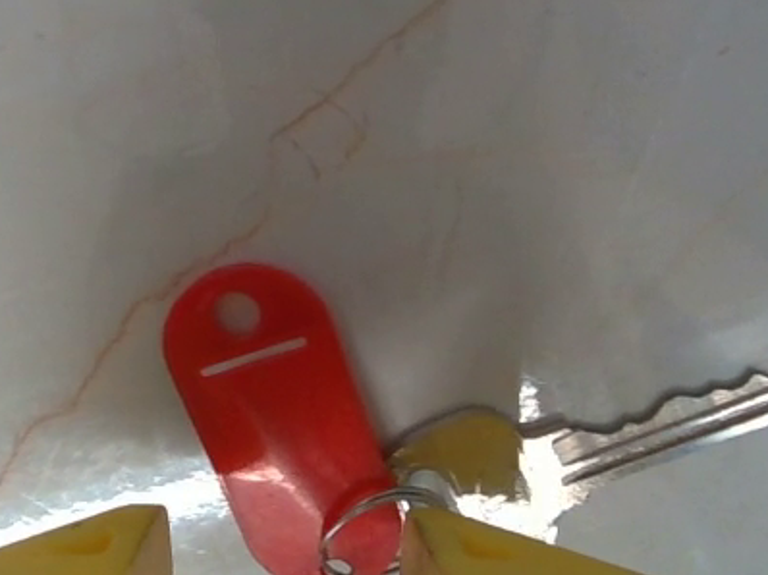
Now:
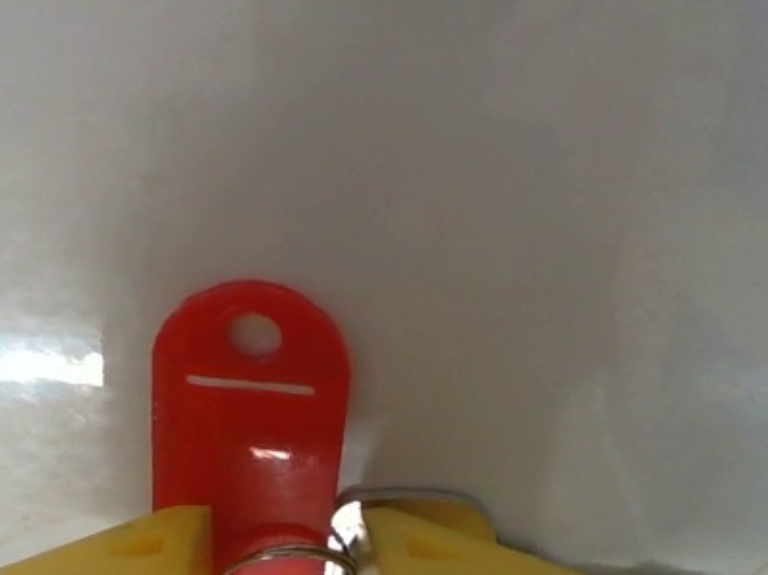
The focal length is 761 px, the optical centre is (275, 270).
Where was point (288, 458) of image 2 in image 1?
moved
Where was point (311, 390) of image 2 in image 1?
moved
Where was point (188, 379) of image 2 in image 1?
moved
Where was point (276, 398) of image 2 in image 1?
moved
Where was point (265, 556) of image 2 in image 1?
moved
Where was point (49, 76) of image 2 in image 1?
out of view
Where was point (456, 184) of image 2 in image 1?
out of view
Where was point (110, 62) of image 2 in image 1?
out of view
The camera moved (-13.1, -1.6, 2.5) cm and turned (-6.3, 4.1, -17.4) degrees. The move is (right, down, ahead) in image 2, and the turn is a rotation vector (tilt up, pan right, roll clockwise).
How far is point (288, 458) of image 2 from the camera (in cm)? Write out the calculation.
In image 1: it moved, so can't triangulate
Depth by eye ≈ 8.7 cm
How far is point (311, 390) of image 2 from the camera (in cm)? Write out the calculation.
In image 1: it moved, so can't triangulate
Depth by eye ≈ 8.3 cm
